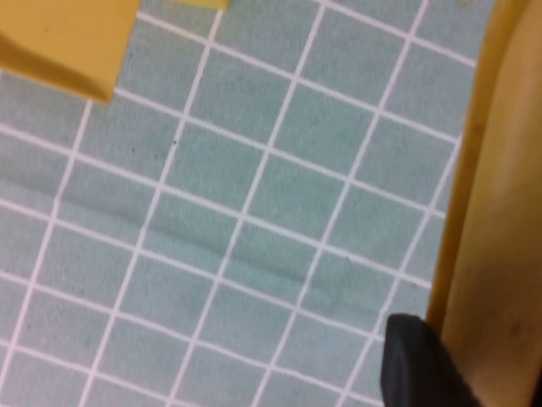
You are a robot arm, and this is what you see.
Okay, the spot at (26, 246) versus the spot at (431, 370): which one's closer to the camera?
Answer:
the spot at (431, 370)
What's the depth to the spot at (239, 90)? Measure in inches.
Answer:
10.5 inches
The spot at (337, 366) is less than 20 inches from camera, true?
Answer:
yes
